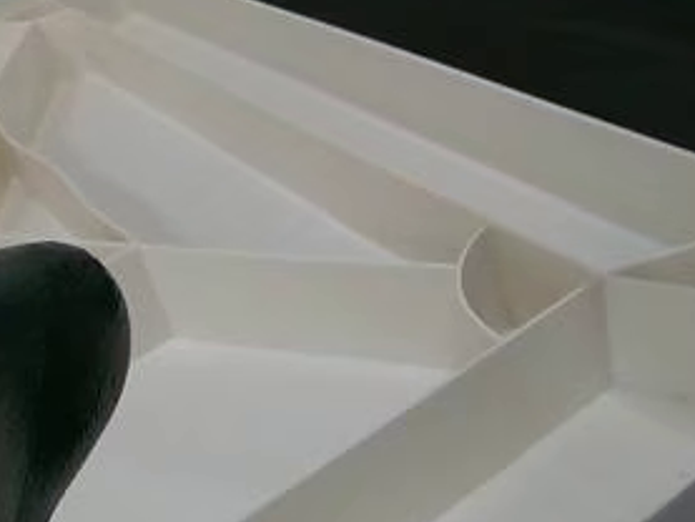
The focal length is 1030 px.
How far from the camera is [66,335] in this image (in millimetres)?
88

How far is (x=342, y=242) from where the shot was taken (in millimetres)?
309

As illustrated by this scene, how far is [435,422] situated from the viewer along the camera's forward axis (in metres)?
0.188

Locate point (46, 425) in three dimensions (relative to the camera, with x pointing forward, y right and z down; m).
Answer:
(0.083, -0.025, 0.013)

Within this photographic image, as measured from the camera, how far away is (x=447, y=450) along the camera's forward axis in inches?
7.49

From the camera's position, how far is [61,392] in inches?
3.40

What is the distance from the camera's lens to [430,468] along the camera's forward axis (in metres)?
0.189

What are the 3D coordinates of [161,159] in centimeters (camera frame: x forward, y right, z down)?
(39.1, -7.2, -3.9)

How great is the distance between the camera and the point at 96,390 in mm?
95

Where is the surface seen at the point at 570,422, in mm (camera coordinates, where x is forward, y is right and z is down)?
(197, 42, 31)

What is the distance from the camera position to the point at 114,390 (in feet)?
0.331

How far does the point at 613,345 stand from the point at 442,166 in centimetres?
12.2

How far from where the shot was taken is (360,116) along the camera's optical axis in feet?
1.168
